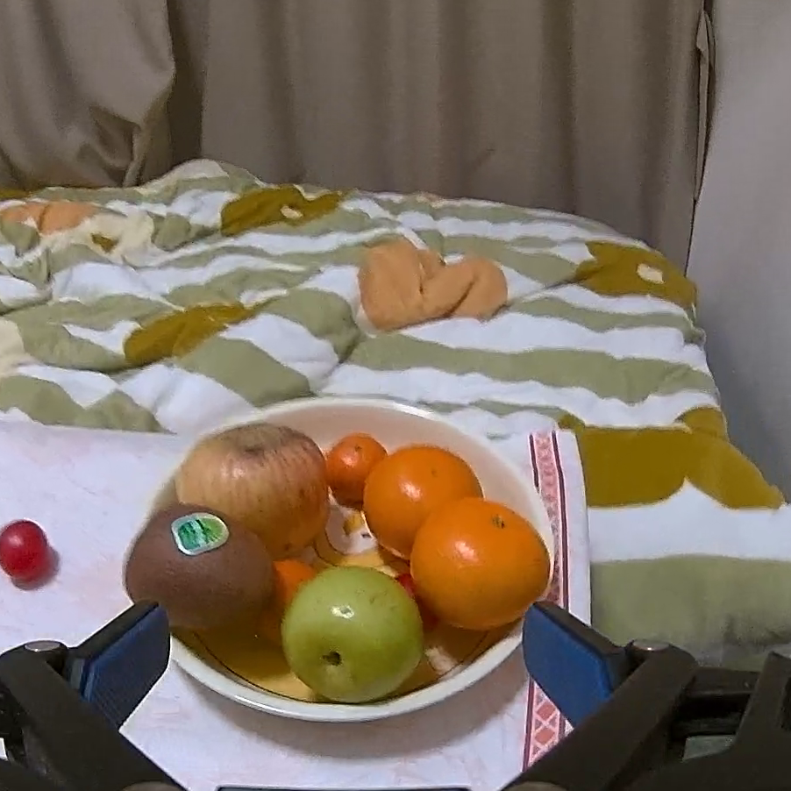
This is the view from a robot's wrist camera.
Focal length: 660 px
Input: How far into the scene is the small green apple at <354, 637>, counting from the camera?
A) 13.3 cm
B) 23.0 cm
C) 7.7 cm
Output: B
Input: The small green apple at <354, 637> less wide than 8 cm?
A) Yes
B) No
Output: A
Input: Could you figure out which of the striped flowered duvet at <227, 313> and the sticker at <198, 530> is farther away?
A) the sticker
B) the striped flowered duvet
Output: B
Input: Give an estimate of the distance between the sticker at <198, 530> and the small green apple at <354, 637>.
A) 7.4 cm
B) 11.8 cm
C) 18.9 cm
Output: A
